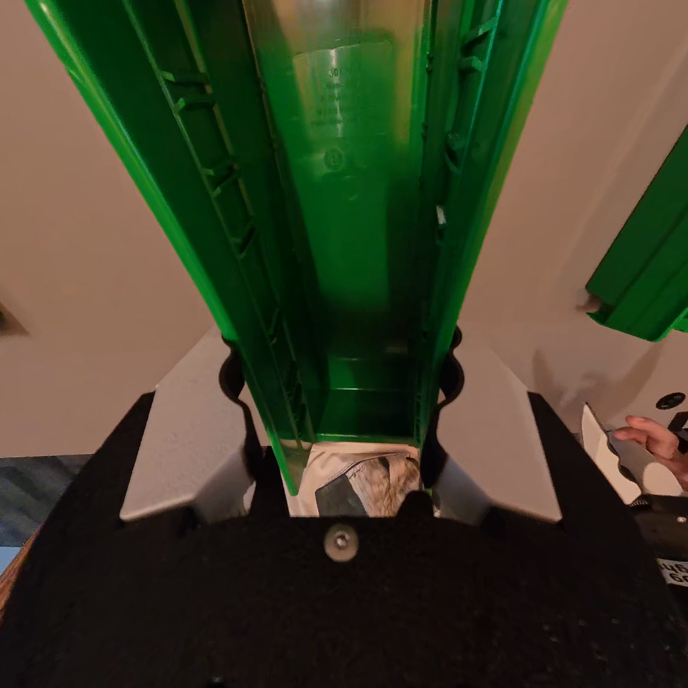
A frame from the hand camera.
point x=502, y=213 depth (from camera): 27 cm
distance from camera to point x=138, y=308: 33 cm
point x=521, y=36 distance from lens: 6 cm
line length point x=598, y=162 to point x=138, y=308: 48 cm
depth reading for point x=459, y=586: 4 cm
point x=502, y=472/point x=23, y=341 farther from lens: Point x=23, y=341
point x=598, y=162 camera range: 25 cm
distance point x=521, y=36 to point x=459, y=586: 10 cm
